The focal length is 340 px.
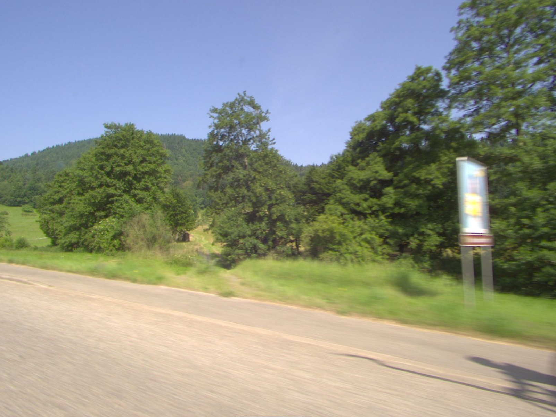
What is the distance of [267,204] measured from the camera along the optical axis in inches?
1278

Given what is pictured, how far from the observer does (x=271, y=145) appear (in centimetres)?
3746

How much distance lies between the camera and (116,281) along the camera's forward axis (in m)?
8.24

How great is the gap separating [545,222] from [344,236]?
1189 cm

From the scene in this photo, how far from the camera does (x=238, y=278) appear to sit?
10061mm

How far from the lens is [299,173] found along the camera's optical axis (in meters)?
41.3

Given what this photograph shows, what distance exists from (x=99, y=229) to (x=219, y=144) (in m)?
23.0

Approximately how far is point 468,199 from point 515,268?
55.7 ft

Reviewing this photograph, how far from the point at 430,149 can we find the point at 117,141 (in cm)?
4332

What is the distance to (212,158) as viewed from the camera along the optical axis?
122 ft

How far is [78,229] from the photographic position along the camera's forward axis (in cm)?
5696

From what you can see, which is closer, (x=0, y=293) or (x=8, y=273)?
(x=0, y=293)

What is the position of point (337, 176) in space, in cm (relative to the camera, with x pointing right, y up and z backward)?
(555, 284, -3190)

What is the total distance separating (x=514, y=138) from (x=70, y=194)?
67.4 meters

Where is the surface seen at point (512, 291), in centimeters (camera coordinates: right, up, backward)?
(1440, -488, -2113)

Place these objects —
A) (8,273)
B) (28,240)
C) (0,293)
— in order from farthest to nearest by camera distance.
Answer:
(28,240)
(8,273)
(0,293)

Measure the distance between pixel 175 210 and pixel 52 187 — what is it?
76.7ft

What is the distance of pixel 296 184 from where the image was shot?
37.4 metres

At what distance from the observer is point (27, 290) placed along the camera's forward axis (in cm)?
692

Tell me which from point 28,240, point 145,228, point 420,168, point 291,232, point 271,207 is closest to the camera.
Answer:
point 420,168

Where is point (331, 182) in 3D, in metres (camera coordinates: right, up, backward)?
(4.97, 2.33, -32.00)

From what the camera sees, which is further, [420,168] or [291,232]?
[291,232]

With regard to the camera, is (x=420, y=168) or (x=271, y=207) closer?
(x=420, y=168)
